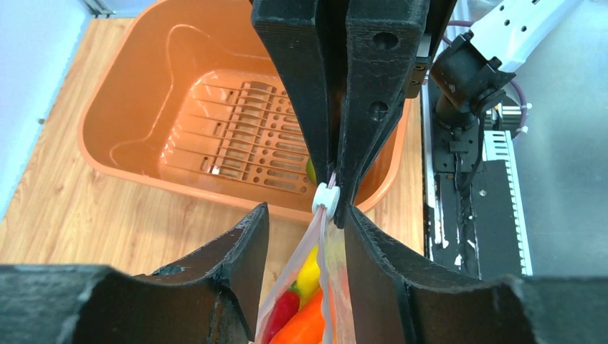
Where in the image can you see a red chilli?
(282,315)

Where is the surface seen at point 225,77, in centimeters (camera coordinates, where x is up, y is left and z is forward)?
(17.4, 15.1, 55.3)

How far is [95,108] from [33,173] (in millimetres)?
306

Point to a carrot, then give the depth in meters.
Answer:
[309, 327], 0.287 meters

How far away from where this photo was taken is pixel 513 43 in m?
0.329

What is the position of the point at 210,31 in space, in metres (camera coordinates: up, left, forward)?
(0.225, 0.155, 0.481)

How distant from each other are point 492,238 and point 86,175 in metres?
0.666

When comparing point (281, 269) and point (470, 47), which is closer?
point (470, 47)

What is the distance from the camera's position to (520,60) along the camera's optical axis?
1.128 feet

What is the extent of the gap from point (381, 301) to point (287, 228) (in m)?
0.400

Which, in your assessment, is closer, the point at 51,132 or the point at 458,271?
the point at 458,271

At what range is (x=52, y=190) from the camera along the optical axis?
542 mm

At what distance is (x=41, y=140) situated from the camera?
1.918ft

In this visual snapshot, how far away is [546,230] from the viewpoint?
0.419 m

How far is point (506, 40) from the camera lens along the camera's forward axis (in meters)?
0.333

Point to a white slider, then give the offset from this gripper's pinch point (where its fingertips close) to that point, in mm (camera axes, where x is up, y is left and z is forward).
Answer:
(327, 197), offset (7, -10, 0)

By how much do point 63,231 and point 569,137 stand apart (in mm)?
818

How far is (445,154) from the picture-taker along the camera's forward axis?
1.539ft

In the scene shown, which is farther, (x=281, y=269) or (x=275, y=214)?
(x=281, y=269)

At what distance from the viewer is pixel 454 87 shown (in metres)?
0.383
